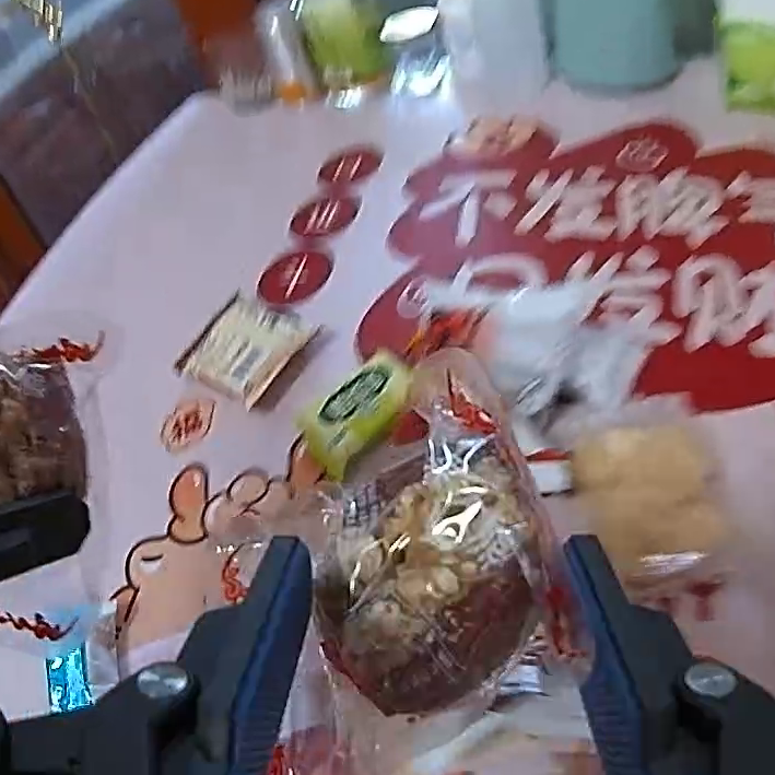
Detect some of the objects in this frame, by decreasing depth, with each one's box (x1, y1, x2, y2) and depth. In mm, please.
1. green snack packet: [296, 351, 412, 481], 341 mm
2. small blue packet: [45, 639, 95, 713], 264 mm

